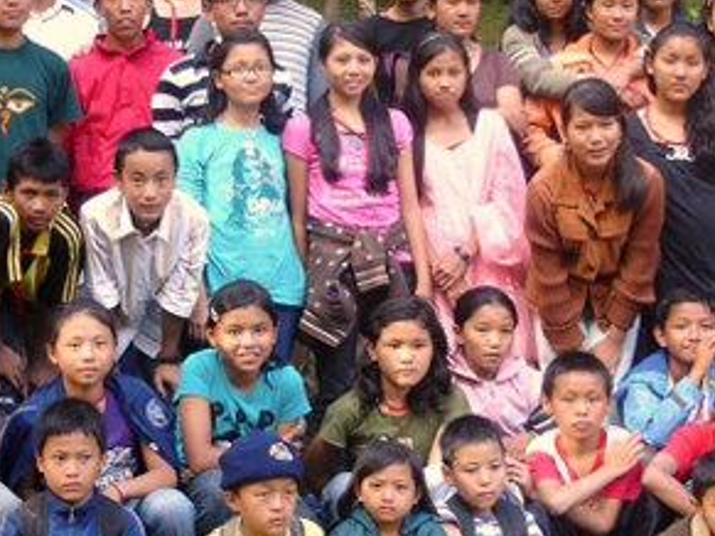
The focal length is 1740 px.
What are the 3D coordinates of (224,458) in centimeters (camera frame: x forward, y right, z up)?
(473, -36, -52)

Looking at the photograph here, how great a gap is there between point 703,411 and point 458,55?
4.78ft

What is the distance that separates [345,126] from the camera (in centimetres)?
597

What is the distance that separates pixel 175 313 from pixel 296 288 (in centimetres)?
45

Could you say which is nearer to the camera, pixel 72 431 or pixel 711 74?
pixel 72 431

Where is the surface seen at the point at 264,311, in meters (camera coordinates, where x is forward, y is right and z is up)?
(5.33, -0.29, -0.13)

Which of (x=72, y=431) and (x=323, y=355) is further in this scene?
(x=323, y=355)

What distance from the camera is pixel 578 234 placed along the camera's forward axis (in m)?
5.80

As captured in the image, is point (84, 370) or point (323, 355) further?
point (323, 355)

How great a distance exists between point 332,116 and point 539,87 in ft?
2.68

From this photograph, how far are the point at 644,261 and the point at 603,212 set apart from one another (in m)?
0.23

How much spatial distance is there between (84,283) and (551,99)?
1829 millimetres

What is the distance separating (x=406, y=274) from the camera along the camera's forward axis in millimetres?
5949

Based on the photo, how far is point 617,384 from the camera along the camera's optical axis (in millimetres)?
5862

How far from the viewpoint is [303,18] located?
660 cm

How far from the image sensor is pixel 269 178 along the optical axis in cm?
590

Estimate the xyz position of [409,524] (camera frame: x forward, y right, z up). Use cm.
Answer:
(498, 15, -74)

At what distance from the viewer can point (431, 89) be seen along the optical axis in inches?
235

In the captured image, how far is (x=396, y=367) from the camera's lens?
17.4ft

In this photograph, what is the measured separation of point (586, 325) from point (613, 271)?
229mm

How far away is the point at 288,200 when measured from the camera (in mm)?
5981
